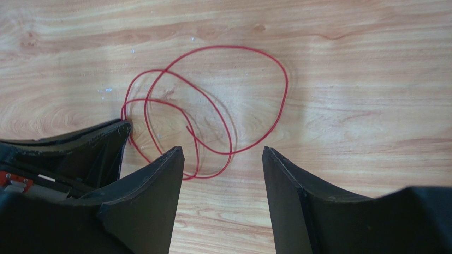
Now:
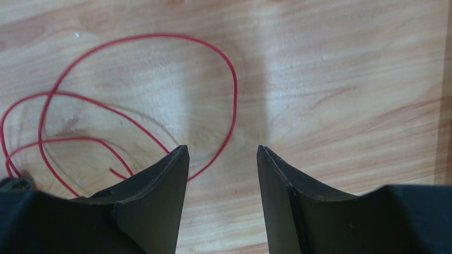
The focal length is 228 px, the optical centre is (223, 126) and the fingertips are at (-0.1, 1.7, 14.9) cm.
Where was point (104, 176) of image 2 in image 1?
[176, 136]
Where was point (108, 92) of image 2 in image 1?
[199, 78]
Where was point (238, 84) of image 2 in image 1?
[288, 91]
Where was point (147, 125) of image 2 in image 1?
[217, 106]
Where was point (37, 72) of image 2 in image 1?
[161, 56]
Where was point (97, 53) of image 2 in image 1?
[201, 51]
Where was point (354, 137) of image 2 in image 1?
[373, 154]
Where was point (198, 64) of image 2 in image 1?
[264, 71]
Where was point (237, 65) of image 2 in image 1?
[291, 77]
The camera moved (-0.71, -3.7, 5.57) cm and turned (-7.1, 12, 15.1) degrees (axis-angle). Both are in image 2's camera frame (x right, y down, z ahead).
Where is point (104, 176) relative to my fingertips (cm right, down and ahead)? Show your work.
Same point in image 1: (176, 136)
Lens distortion: small
With the camera's turn undone = (176, 136) rotated by (7.1, -12, -15.1) degrees = (125, 127)
Parallax in y = 127 - 176 = -49 px
Pixels from centre = 127 - 126 = 1 px
Depth = (focal length * move down - pixels from centre * move ahead) / parallax = (228 * (-3.7) - 1 * 5.57) / (-49) = (-843.6 - 5.57) / (-49) = -849.17 / (-49) = 17.3 cm
Right of the camera = (x - centre x) * depth / focal length = (104 - 223) * 17.3 / 228 = -9.0 cm
Down from the camera = (y - centre y) * depth / focal length = (176 - 126) * 17.3 / 228 = 3.8 cm
Offset = (right, down, depth) - fingertips = (-9.0, 3.8, 17.3) - (-0.1, 1.7, 14.9) = (-8.9, 2.1, 2.4) cm
Between the fingers? no
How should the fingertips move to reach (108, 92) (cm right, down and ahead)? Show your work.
Same point in image 1: (199, 78)
Lens distortion: small
With the camera's turn undone = (199, 78) rotated by (7.1, -12, -15.1) degrees = (131, 60)
Parallax in y = 60 - 92 = -32 px
Pixels from centre = 60 - 126 = -66 px
Depth = (focal length * move down - pixels from centre * move ahead) / parallax = (228 * (-3.7) - (-66) * 5.57) / (-32) = (-843.6 - (-367.62)) / (-32) = -475.98 / (-32) = 14.9 cm
Right of the camera = (x - centre x) * depth / focal length = (108 - 223) * 14.9 / 228 = -7.5 cm
Down from the camera = (y - centre y) * depth / focal length = (92 - 126) * 14.9 / 228 = -2.2 cm
Offset = (right, down, depth) - fingertips = (-7.5, -2.2, 14.9) - (-0.1, 1.7, 14.9) = (-7.4, -3.9, 0.0) cm
Between the fingers? no
